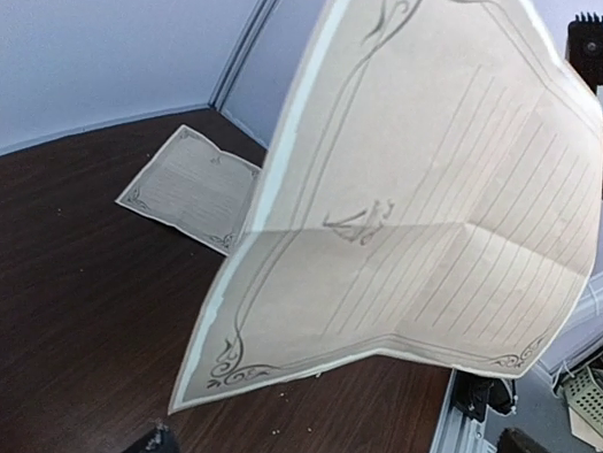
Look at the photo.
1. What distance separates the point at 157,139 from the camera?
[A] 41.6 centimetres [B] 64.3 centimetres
B
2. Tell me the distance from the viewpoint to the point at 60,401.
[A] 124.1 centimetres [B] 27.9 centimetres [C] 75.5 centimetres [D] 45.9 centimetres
B
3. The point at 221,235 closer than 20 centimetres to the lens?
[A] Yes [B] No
B
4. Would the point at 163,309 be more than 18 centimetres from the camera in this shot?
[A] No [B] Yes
B
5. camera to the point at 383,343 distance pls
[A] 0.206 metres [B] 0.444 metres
A
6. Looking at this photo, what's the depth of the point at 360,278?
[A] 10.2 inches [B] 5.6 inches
B
